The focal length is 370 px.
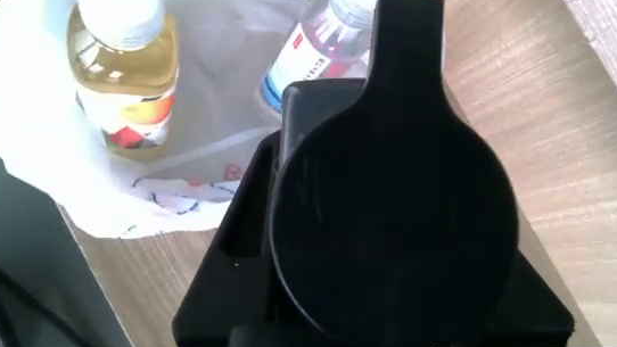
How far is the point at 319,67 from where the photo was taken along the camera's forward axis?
285 mm

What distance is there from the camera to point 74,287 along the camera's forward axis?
68.3 centimetres

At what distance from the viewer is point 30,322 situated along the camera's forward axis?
652 mm

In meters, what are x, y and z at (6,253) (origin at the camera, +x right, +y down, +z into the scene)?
(-0.534, 0.141, 0.656)

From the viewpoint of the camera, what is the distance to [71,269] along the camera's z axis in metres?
0.69

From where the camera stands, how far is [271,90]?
0.34 meters

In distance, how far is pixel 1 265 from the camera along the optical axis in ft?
2.14

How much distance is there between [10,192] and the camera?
673 millimetres

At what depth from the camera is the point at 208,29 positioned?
371 millimetres

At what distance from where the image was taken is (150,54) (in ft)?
0.73
